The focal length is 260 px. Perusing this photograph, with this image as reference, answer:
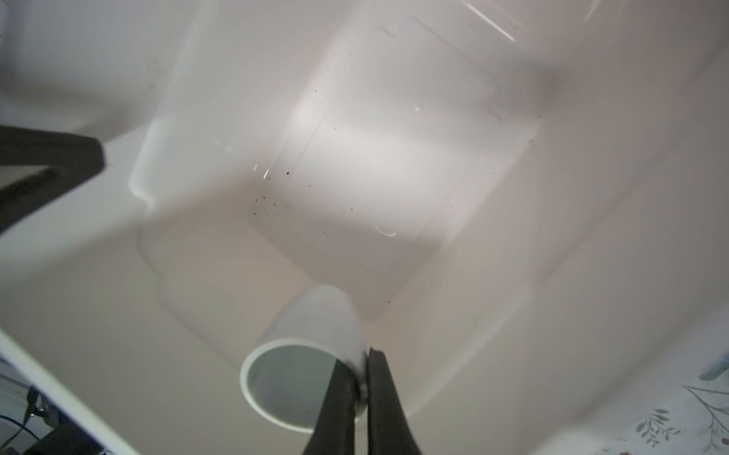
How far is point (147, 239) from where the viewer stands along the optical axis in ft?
0.586

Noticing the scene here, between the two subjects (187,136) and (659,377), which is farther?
(187,136)

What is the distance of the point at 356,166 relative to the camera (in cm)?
24.6

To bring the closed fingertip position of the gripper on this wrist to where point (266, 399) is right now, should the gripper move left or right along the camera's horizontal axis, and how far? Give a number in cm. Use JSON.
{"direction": "left", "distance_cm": 3.4}

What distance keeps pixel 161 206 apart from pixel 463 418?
0.712 ft

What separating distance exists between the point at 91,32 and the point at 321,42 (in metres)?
0.165

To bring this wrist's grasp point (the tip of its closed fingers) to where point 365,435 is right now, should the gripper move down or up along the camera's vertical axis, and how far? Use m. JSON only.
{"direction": "down", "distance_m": 0.026}

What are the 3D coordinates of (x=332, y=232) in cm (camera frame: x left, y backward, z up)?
(3.0, -26.1, -1.2)

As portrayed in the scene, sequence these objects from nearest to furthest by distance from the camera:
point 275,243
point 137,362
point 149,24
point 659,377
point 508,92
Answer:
point 659,377 → point 149,24 → point 137,362 → point 508,92 → point 275,243

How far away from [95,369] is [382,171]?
0.222m

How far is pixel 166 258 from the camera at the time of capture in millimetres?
188

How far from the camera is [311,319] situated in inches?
3.57

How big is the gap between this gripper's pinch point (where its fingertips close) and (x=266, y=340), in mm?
35

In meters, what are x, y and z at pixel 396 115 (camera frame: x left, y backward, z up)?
(-0.032, -0.232, 0.090)

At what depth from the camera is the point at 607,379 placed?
0.076 metres

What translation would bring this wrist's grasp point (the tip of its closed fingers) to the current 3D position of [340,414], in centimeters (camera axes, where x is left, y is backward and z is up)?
(0.4, 3.0, 0.5)

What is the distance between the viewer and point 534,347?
10.3 centimetres

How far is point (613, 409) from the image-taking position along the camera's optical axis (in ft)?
0.237

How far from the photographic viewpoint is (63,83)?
0.332ft

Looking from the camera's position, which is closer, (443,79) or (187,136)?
(187,136)

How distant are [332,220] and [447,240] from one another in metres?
0.114

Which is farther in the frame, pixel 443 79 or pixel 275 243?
pixel 275 243

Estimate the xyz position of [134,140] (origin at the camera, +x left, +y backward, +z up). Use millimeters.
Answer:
(122, -137, 40)

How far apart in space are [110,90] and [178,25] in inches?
1.65

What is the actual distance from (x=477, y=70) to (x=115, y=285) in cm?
29.9

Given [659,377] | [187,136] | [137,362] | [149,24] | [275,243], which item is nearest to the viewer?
[659,377]

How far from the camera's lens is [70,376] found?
119mm
